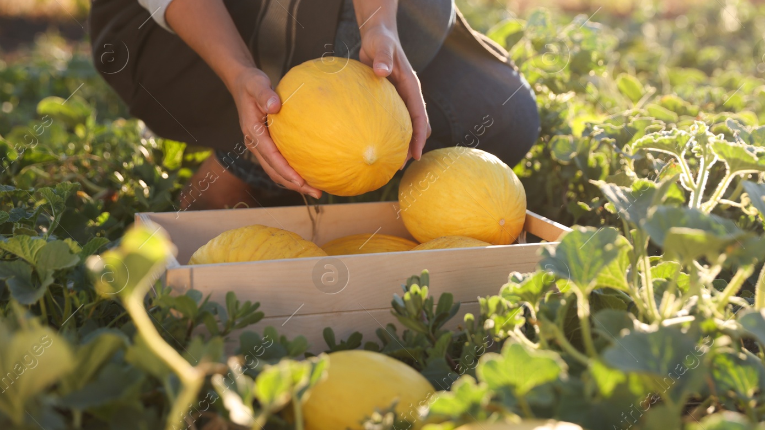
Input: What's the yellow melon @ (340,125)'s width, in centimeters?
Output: 16.3 cm.
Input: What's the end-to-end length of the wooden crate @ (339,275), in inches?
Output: 16.9 in.
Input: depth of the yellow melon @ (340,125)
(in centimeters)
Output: 130.8 cm.
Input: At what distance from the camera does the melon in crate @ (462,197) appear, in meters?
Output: 1.382 m.
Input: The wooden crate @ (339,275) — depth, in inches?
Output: 46.9 in.
